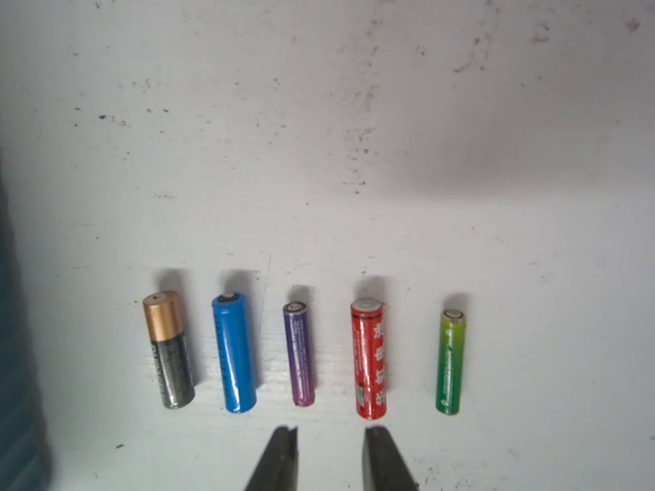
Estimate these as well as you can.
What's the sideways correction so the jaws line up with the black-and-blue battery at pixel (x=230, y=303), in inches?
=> 1.5 inches left
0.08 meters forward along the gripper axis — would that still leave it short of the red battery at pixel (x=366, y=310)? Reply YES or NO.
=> NO
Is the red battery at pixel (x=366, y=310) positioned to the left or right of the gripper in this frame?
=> right
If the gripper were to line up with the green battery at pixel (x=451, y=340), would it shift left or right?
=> right
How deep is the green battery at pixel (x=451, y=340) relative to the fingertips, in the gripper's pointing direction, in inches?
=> 2.2 inches
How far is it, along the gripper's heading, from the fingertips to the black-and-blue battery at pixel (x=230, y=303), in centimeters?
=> 6.2 centimeters
